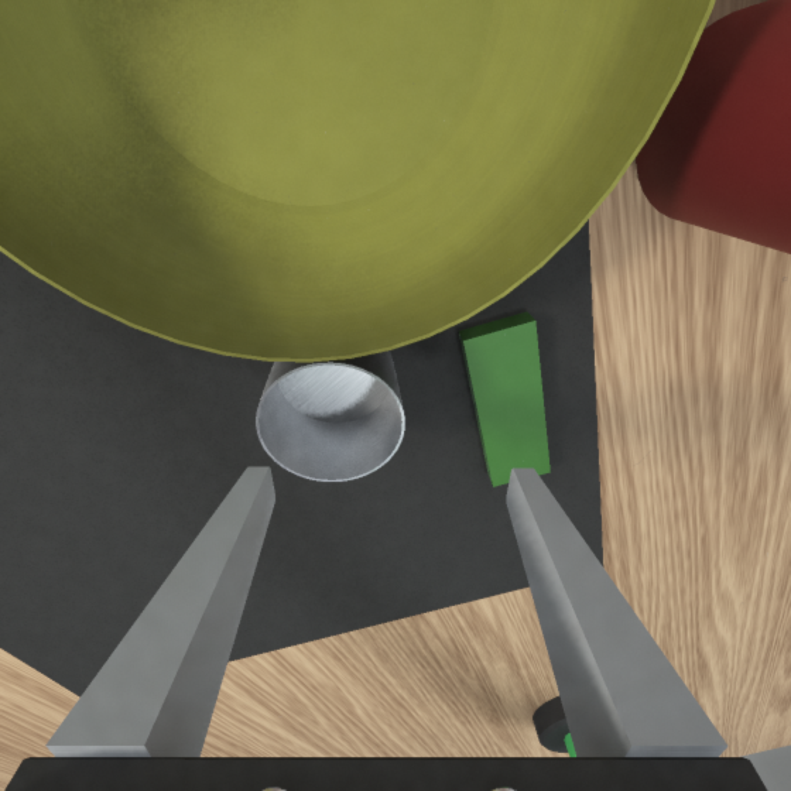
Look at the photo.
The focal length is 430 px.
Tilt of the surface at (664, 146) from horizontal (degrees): 90
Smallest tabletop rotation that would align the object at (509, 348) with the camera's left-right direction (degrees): 75
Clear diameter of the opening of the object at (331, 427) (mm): 53
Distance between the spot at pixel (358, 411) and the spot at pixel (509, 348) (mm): 76
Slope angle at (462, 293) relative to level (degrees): 79
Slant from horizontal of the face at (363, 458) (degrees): 89
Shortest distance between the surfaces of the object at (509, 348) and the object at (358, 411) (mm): 32
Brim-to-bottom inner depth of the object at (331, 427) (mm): 39
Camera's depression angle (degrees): 57
